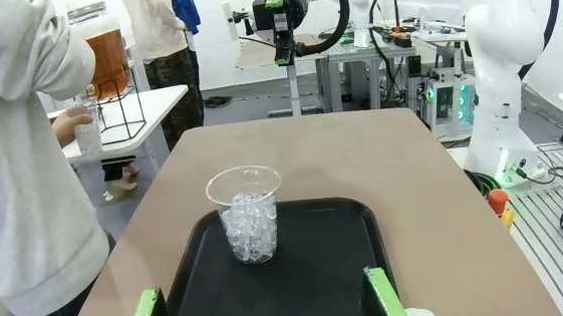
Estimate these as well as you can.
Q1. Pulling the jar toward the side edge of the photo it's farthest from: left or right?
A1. Right.

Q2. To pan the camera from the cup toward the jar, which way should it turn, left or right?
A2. Left.

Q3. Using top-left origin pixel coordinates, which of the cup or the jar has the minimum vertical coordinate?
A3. The jar.

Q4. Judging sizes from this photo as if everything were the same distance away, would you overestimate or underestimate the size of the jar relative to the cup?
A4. Underestimate.

